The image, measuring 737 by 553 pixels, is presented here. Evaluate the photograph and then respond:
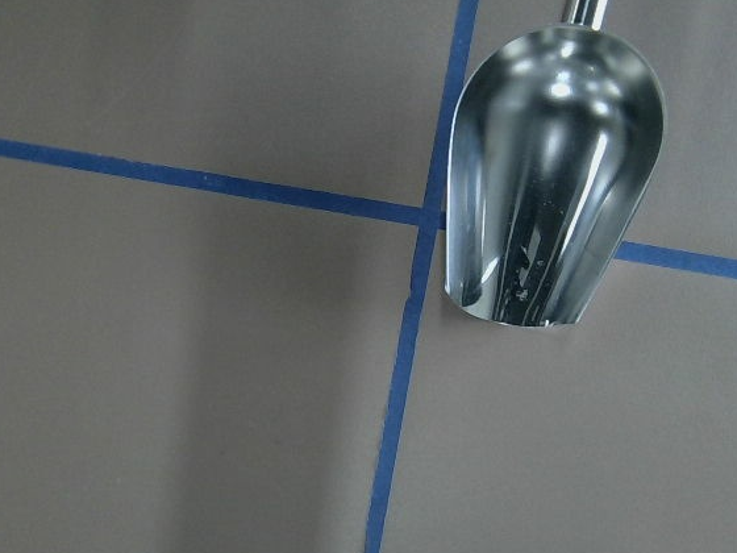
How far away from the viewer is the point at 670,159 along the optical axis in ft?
1.047

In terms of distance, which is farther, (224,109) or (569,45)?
(224,109)

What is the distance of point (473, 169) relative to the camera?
310 mm

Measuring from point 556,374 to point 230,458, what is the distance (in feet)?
0.628

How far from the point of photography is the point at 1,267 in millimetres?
359

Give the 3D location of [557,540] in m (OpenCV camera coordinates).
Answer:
(0.107, 0.149, 0.337)

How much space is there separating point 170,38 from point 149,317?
157 mm

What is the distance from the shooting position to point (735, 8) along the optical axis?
1.021ft

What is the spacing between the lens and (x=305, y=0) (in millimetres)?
333

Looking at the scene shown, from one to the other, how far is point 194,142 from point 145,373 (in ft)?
0.443

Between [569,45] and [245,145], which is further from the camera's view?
[245,145]

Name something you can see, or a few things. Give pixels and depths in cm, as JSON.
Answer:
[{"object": "metal scoop", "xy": [549, 198], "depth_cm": 29.9}]

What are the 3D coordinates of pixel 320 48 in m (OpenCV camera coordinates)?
(-0.026, -0.124, 0.334)

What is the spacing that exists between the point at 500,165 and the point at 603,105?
55 millimetres

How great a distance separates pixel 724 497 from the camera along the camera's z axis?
326 millimetres

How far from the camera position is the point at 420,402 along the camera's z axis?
1.116 ft

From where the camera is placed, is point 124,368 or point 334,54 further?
point 124,368

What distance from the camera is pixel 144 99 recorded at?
1.131 ft
